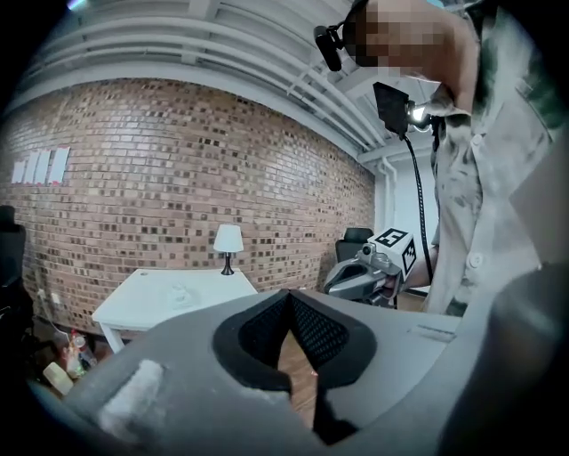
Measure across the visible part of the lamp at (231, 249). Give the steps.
Physical size: about 19.4 cm
Endpoints: (214, 249), (243, 249)
Size in the image = 243 - 214 = 29 px
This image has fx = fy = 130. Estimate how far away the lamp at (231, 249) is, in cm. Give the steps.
Depth = focal length * physical size / size in the image = 130 * 19.4 / 29 = 87.0 cm
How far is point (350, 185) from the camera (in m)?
1.955
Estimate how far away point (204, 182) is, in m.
0.883
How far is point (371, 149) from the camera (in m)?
1.878
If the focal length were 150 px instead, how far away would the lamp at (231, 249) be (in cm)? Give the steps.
Depth = focal length * physical size / size in the image = 150 * 19.4 / 29 = 100.3 cm
